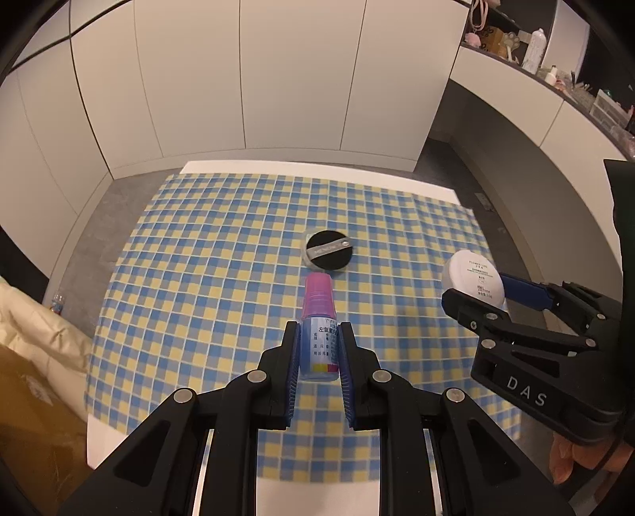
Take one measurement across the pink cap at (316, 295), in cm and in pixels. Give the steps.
True span ≈ 1.5 cm
Opposite edges: (304, 295), (332, 295)
Span in the image = 332 - 304 = 28 px
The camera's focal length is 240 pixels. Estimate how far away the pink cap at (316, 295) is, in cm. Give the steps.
Depth = focal length × true span / span in the image = 240 × 1.5 / 28 = 12.9 cm
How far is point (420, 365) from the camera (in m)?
0.24
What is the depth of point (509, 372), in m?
0.07
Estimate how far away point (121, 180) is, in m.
1.04
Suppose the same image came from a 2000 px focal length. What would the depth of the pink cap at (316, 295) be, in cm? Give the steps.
Depth = focal length × true span / span in the image = 2000 × 1.5 / 28 = 107.1 cm
